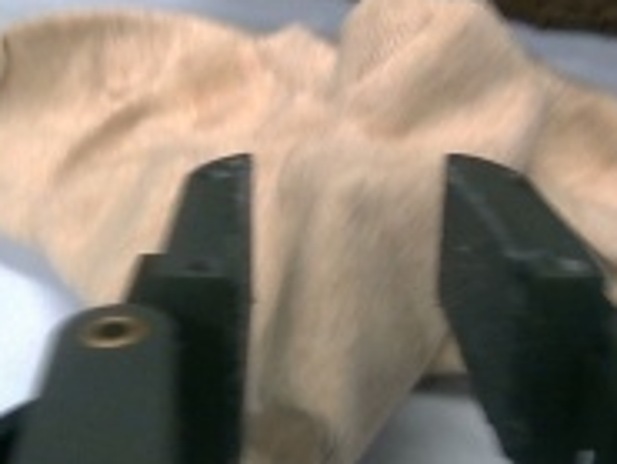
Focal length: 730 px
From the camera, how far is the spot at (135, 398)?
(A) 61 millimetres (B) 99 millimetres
A
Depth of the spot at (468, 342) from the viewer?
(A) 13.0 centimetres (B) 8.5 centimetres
B
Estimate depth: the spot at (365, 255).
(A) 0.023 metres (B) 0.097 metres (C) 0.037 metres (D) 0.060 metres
B
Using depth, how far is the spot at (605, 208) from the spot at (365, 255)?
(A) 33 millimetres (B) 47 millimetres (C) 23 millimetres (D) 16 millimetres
B
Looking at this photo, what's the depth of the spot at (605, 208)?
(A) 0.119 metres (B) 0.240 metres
A
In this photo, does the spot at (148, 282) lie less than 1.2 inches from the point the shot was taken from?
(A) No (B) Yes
A
